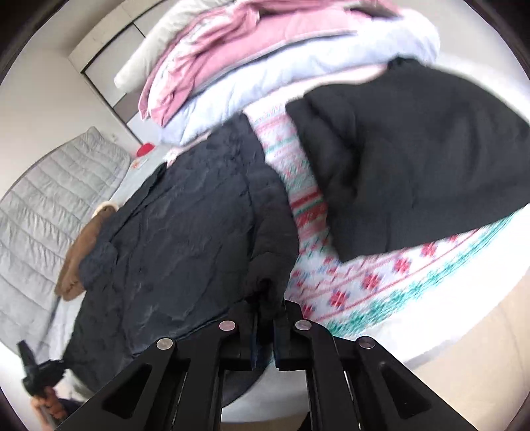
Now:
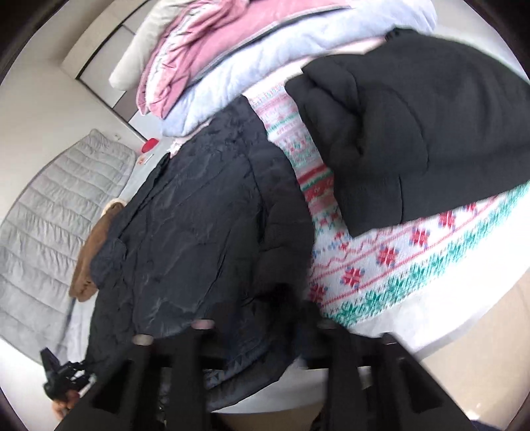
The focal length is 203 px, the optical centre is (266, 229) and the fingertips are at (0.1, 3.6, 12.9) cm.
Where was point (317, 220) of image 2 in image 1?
[308, 244]
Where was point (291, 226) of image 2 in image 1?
[277, 239]
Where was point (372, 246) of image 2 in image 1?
[358, 272]
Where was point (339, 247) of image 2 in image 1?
[327, 271]
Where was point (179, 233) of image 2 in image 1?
[174, 245]
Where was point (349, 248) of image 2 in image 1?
[336, 272]
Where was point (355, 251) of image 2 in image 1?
[342, 276]
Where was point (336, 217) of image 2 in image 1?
[326, 242]
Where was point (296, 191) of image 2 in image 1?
[286, 209]
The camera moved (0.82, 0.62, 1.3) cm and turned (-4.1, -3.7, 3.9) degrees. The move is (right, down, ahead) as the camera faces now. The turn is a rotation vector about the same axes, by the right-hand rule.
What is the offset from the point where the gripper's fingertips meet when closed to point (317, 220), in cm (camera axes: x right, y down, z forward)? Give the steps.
Same point in image 1: (308, 244)
Lens distortion: small
With the camera's turn undone = (308, 244) rotated by (4.1, 3.7, -3.9) degrees = (322, 226)
Parallax in y = 226 - 220 = 6 px, too small to triangulate
Depth by eye ≈ 18.4 cm
Right of the camera ≈ 4.8 cm
Down from the camera ≈ -0.8 cm
From the fingertips = (right, down, depth) - fingertips = (4.8, -0.8, 18.4) - (0.1, 3.6, 12.9) = (4.7, -4.4, 5.5) cm
If I closed now, would that point be between the fingertips? no
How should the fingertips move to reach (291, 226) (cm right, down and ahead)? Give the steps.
Same point in image 1: (277, 239)
Lens distortion: small
With the camera's turn undone = (277, 239) rotated by (4.1, 3.7, -3.9) degrees = (290, 223)
Parallax in y = 223 - 226 = -3 px, too small to triangulate
Depth by eye ≈ 17.2 cm
Right of the camera = (x - centre x) * depth / focal length = (291 - 266) * 17.2 / 203 = 2.1 cm
Down from the camera = (y - centre y) * depth / focal length = (226 - 229) * 17.2 / 203 = -0.3 cm
From the fingertips = (right, down, depth) - fingertips = (2.1, -0.3, 17.2) - (0.1, 3.6, 12.9) = (2.0, -3.9, 4.3) cm
If I closed now, would that point be between the fingertips? no
